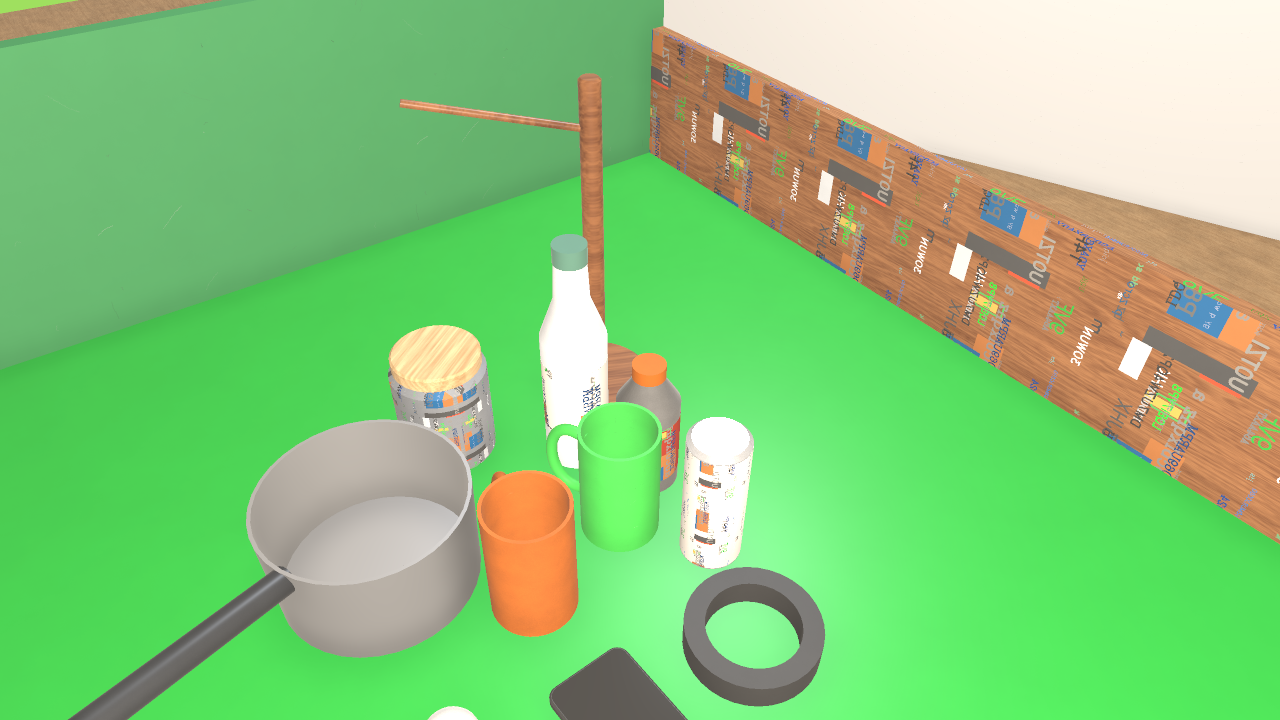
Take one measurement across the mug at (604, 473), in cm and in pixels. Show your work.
Actual size ~ 12.6 cm
Opposite edges: (604, 404), (604, 549)
Apparent size = 549 - 404 = 145 px
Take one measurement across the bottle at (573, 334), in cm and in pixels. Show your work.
Actual size ~ 5.7 cm
Opposite edges: (539, 337), (606, 333)
Apparent size = sqrt((606 - 539)**2 + (337 - 333)**2) = 67 px
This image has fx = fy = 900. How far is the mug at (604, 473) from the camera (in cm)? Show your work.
Distance from the camera = focal length * actual size / apparent size = 900 * 12.6 / 145 = 78.2 cm
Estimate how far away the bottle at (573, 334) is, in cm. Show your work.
Distance from the camera = focal length * actual size / apparent size = 900 * 5.7 / 67 = 76.6 cm
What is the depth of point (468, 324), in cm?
102.4
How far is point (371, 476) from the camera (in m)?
0.799
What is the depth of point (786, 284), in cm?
109.3
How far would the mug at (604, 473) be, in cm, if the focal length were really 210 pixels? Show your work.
Distance from the camera = focal length * actual size / apparent size = 210 * 12.6 / 145 = 18.2 cm
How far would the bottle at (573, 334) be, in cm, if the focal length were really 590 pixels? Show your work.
Distance from the camera = focal length * actual size / apparent size = 590 * 5.7 / 67 = 50.2 cm
